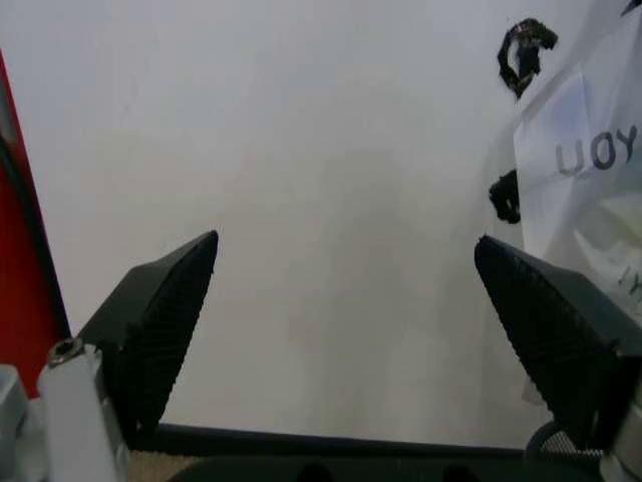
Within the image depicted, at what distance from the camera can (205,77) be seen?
16.86 inches

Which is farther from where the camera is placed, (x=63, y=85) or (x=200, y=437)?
(x=200, y=437)

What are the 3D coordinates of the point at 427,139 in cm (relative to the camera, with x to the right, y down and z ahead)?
(14.5, -10.3, 43.4)

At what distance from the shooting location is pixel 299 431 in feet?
1.94

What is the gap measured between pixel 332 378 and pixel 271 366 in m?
0.10

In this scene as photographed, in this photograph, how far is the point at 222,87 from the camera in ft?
1.41

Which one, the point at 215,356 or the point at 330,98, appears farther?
the point at 215,356

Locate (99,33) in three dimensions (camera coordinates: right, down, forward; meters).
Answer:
(-0.286, -0.204, 0.421)

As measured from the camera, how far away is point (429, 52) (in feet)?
1.33

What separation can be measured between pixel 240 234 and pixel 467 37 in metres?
0.36

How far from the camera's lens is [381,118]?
430 millimetres

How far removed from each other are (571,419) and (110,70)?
532mm

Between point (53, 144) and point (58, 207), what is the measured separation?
0.07 m

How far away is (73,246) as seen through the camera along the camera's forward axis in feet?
1.69

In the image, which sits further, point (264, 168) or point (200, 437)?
point (200, 437)

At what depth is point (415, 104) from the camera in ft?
1.39

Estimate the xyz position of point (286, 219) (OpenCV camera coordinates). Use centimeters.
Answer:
(-4.8, -2.5, 47.7)

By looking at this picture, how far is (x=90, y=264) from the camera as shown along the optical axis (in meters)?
0.52

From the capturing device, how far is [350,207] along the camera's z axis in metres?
0.47

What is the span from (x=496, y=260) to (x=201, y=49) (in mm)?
420

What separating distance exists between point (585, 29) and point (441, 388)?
0.42 m
